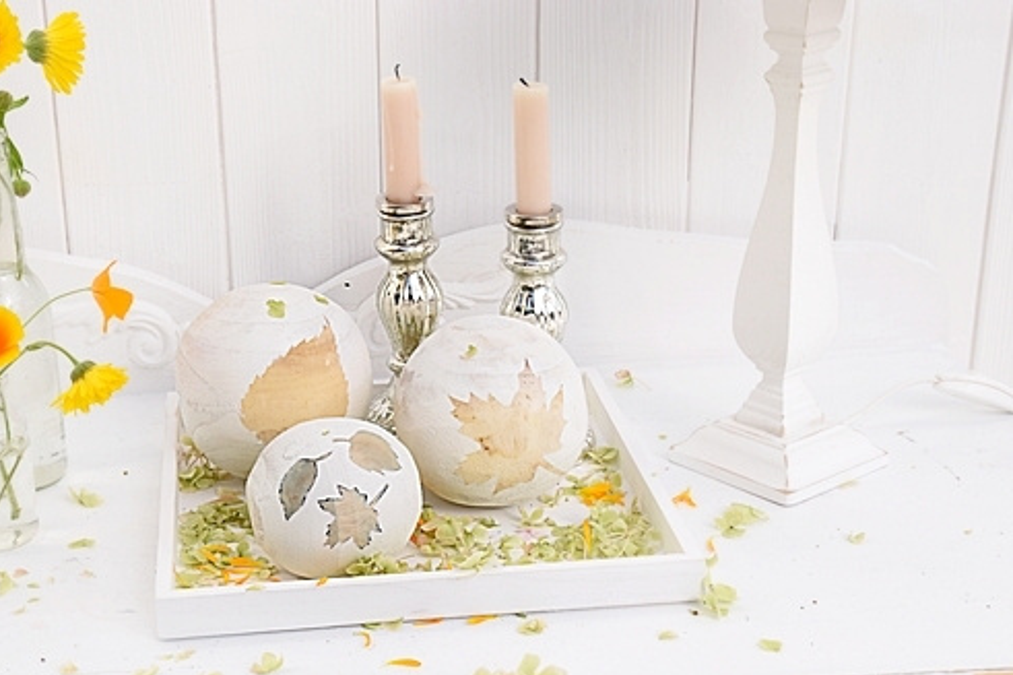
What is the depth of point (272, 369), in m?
1.05
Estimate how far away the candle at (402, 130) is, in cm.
110.9
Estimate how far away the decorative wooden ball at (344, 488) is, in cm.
100.8
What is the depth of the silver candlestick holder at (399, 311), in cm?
118.7
